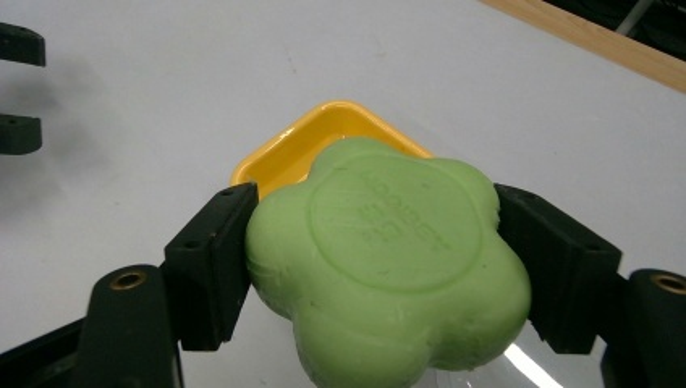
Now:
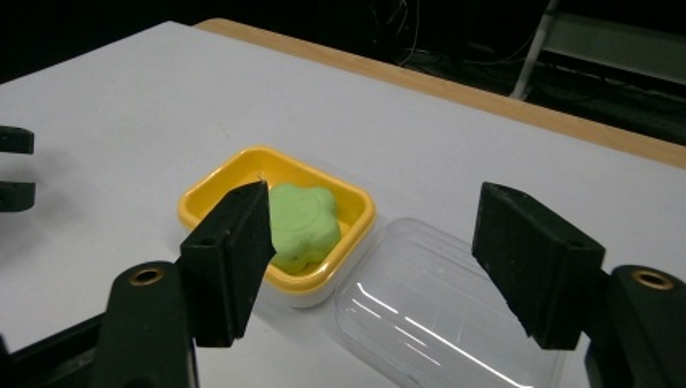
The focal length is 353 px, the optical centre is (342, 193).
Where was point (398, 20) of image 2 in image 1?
out of view
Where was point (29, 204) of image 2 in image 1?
[36, 145]
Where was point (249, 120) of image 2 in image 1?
[325, 50]
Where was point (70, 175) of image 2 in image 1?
[93, 100]
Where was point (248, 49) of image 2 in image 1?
out of view
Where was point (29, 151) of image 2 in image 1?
[40, 62]
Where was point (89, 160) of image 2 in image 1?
[117, 82]
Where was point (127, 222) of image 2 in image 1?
[160, 181]
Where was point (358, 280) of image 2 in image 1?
hidden
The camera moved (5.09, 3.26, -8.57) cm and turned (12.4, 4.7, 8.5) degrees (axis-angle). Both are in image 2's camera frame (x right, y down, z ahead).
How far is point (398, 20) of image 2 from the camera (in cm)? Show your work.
In image 1: out of view, so can't triangulate
Depth by eye ~ 183.6 cm
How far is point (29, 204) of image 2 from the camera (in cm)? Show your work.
In image 1: (36, 145)
Lens distortion: small
With the camera's turn undone = (36, 145) rotated by (-12.4, -4.7, -8.5) degrees = (-20, 273)
Parallax in y = 273 - 204 = 69 px
Pixels from centre = 273 - 193 = 80 px
Depth = (focal length * move down - pixels from centre * move ahead) / parallax = (353 * 3.26 - 80 * (-8.57)) / 69 = (1150.78 - (-685.6)) / 69 = 1836.38 / 69 = 26.6 cm
